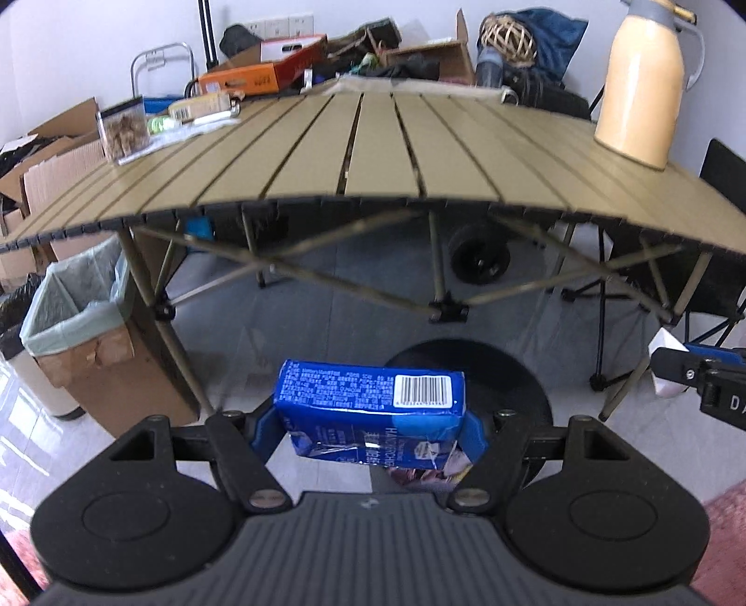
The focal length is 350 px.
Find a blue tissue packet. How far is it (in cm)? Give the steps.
Location: (395, 417)
Edge pixels: (276, 408), (462, 421)
Apparent span = sqrt((462 - 276)^2 + (421 - 408)^2) = 186 px
Physical span: about 6.8 cm
Distance from the camera = focal length * physical span / apparent span = 350 * 6.8 / 186 = 12.8 cm
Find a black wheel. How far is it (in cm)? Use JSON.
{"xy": [478, 249], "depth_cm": 88.0}
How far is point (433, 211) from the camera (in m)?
0.24
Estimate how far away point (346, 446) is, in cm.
13.4
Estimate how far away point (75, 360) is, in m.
0.39
